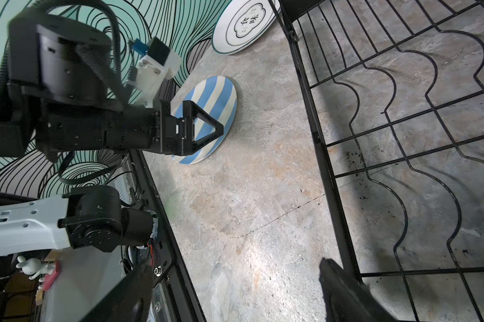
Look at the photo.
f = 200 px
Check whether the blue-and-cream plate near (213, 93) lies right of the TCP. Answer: no
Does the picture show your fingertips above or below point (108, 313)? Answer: above
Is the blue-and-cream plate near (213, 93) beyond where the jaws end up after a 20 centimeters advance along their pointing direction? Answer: yes
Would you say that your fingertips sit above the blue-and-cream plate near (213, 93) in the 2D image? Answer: no
